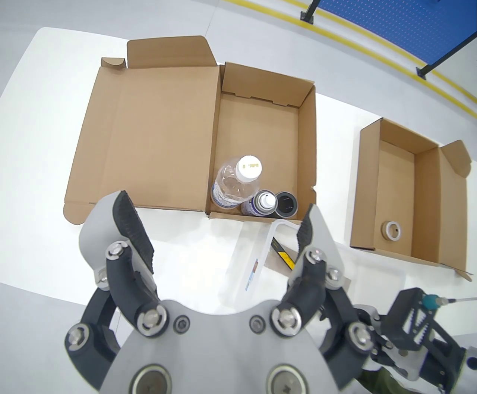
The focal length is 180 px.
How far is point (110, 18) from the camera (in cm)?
124.4
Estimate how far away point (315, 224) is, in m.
0.104
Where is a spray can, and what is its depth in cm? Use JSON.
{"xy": [262, 202], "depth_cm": 29.4}
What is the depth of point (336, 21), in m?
1.633
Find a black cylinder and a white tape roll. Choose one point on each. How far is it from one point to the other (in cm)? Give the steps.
Black cylinder: pixel (287, 204), depth ≈ 34.1 cm
White tape roll: pixel (392, 230), depth ≈ 44.4 cm
Difference in the image plane ≈ 32.6 cm
Depth difference = 44.4 - 34.1 = 10.3 cm
Straight-line distance = √(difference in the image plane² + depth difference²) = √(32.6² + 10.3²) = 34.2 cm
